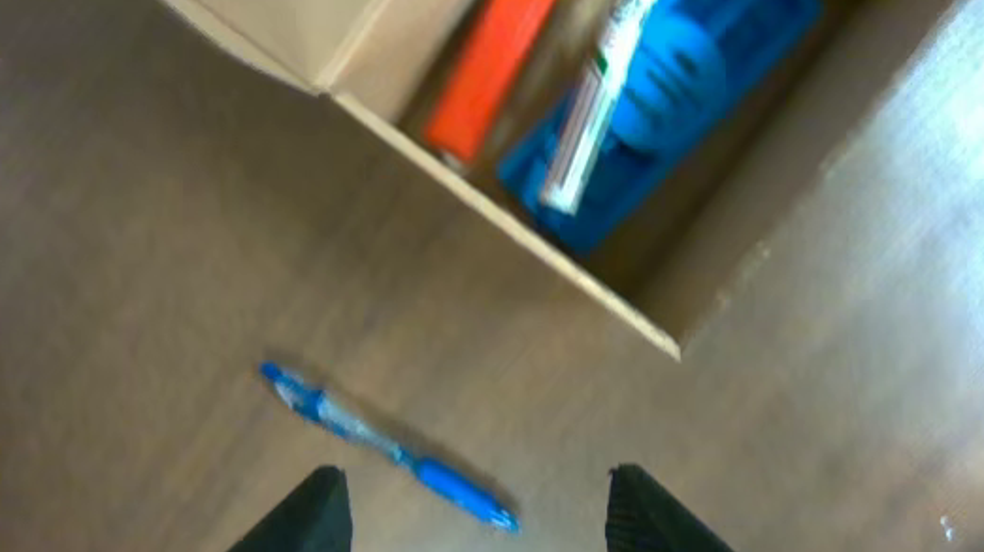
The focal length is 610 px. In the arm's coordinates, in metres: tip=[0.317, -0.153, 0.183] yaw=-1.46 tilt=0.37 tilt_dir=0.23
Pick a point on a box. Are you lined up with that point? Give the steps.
Box: pixel (336, 12)
Going straight down, the gripper lands at: (502, 312)
Error right in the picture ≈ -0.048 m
Error up in the picture ≈ 0.103 m
Picture right, in the arm's axes = (cos(yaw), sin(yaw)) = (cos(-1.46), sin(-1.46)) = (0.111, -0.994)
Picture up, in the arm's axes = (-sin(yaw), cos(yaw)) = (0.994, 0.111)
Move = error right × picture right + error up × picture up = -0.048 × (0.111, -0.994) + 0.103 × (0.994, 0.111) = (0.097, 0.059) m
Target = tip + move = (0.317, -0.153) + (0.097, 0.059) = (0.414, -0.094) m
Distance to move = √(0.097² + 0.059²) = 0.114 m
Lined up (within 0.02 m)? 0.114 ≥ 0.02, so no
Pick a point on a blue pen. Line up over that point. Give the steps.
Blue pen: pixel (306, 398)
Going straight down, the gripper lands at: (502, 312)
Error right in the picture ≈ -0.091 m
Error up in the picture ≈ -0.041 m
Picture right, in the arm's axes = (cos(yaw), sin(yaw)) = (cos(-1.46), sin(-1.46)) = (0.111, -0.994)
Picture up, in the arm's axes = (-sin(yaw), cos(yaw)) = (0.994, 0.111)
Move = error right × picture right + error up × picture up = -0.091 × (0.111, -0.994) + (-0.041) × (0.994, 0.111) = (-0.051, 0.086) m
Target = tip + move = (0.317, -0.153) + (-0.051, 0.086) = (0.266, -0.067) m
Distance to move = √((-0.051)² + 0.086²) = 0.100 m
Lined up to begin with (within 0.02 m)? 0.100 ≥ 0.02, so no
